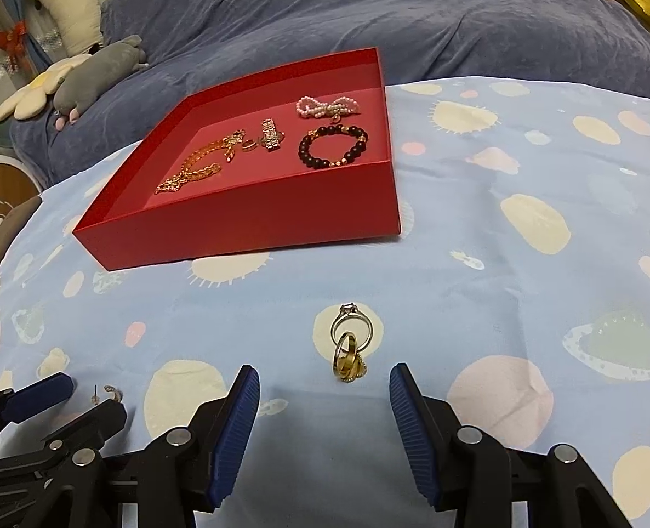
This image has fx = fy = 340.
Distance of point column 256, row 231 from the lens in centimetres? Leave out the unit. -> 19.5
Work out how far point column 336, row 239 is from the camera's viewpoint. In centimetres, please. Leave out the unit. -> 19.3
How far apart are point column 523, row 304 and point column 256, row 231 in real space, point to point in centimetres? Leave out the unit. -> 15.1
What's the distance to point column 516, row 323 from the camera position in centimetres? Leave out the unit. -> 14.0
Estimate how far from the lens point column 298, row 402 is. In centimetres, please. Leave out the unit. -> 14.2
